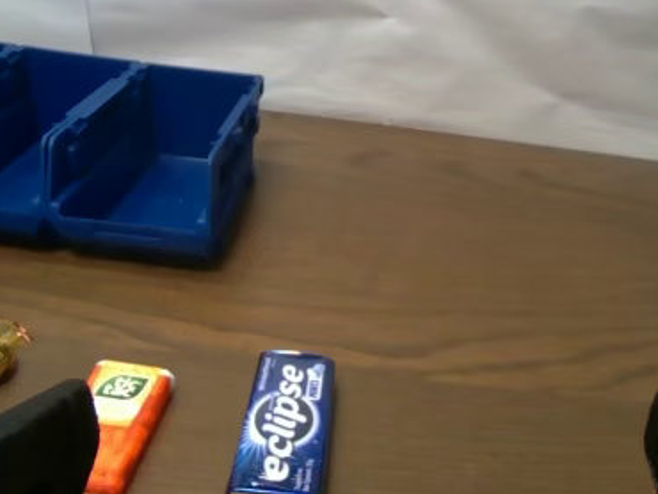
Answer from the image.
Estimate the camera's range to the orange box located at (x=143, y=390). (in inches) Round it. -> 11
In the wrist-mounted camera's picture, how far above or below the tool's aim does the blue wrapper located at (x=285, y=432) appear in inches? Round it. Positive means up. -> -5
how far to strafe and how far to raise or lower to aim at the orange box located at (x=143, y=390)
(in inches) Round it. Positive means left and up. -> 4, -5
How much does the wrist need to advance for the fingertips to be even with the blue wrapper located at (x=285, y=432) in inches? Round it. -> 4
State whether the blue wrapper located at (x=285, y=432) appears left or right of the gripper. -> left
